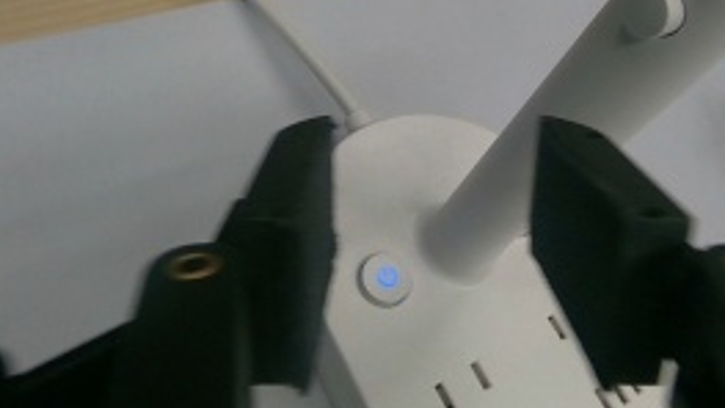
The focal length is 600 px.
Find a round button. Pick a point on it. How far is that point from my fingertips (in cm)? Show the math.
Where the fingertips would meet: at (434, 161), depth: about 11.2 cm
Round button: at (387, 285), depth: about 17.3 cm
Ahead = object depth - fingertip depth = 17.3 - 11.2 = 6.1 cm
Right of the fingertips: about -0.8 cm
Down from the fingertips: about 4.0 cm
Straight-line distance = sqrt(ahead^2 + right^2 + down^2) = sqrt(6.1^2 + (-0.8)^2 + 4.0^2) = 7.3 cm
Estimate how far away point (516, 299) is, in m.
0.184
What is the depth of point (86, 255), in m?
0.185
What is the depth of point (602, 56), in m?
0.110
